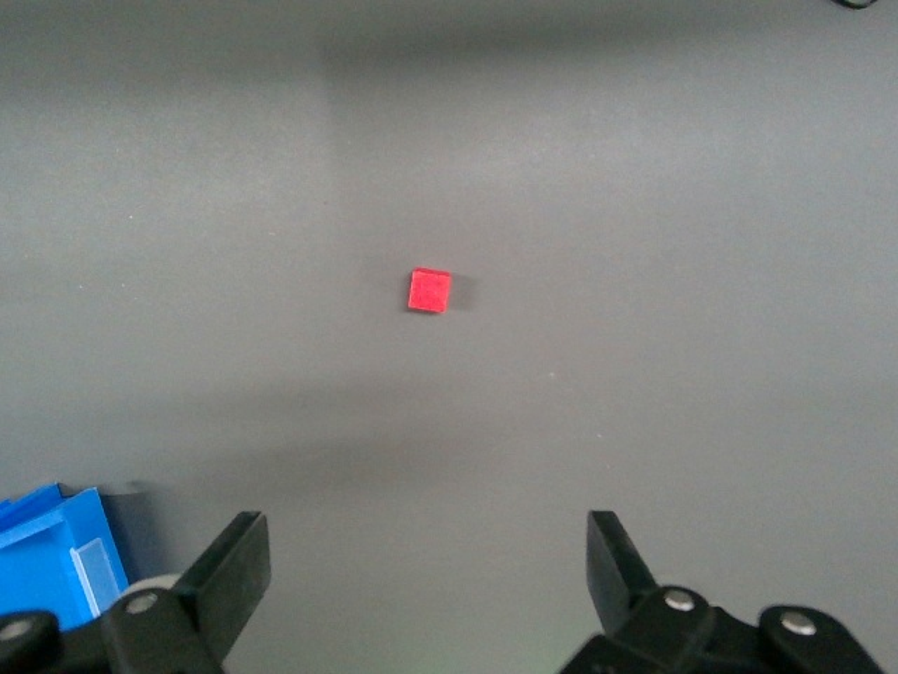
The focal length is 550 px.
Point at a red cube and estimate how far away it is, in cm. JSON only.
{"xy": [431, 292], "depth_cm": 53.1}
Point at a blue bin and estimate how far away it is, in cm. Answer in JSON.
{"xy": [49, 555], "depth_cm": 58.6}
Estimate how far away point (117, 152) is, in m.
0.525
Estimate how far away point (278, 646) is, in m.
0.642
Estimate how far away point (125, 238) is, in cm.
54.2
